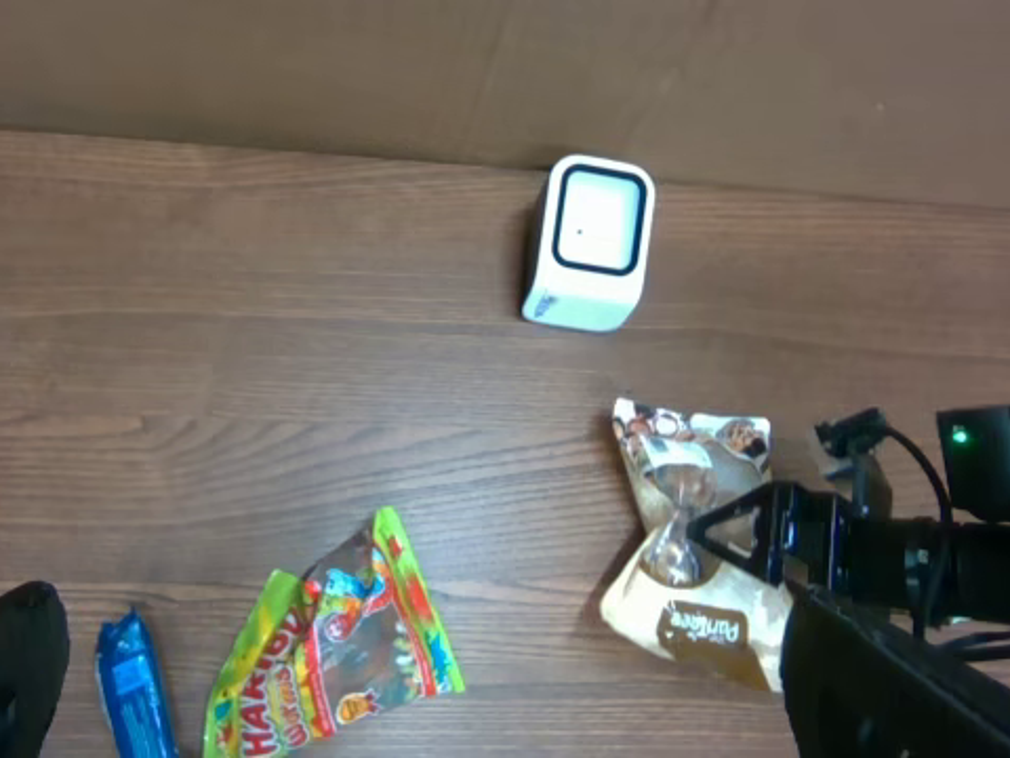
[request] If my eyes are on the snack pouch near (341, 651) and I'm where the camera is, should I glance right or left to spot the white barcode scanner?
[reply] right
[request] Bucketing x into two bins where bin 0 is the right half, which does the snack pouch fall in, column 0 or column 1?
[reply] column 1
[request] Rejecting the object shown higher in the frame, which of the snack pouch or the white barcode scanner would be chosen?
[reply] the snack pouch
